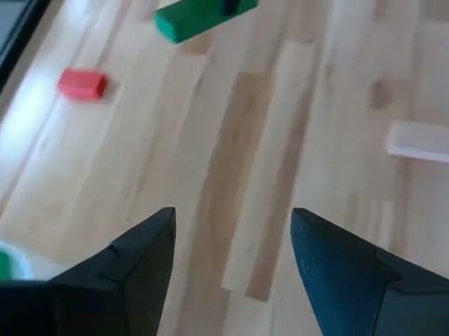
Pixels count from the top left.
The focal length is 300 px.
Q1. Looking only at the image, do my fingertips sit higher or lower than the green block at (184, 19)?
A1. lower

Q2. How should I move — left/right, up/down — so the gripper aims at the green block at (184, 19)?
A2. 2.8 cm left, then 8.1 cm up

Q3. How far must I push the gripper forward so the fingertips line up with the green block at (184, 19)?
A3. 12.3 cm

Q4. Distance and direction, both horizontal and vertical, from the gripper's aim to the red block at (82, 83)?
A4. 17.0 cm left, then 3.0 cm up

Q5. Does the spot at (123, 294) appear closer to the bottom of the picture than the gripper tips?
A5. yes

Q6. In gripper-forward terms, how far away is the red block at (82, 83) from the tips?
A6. 29.2 cm

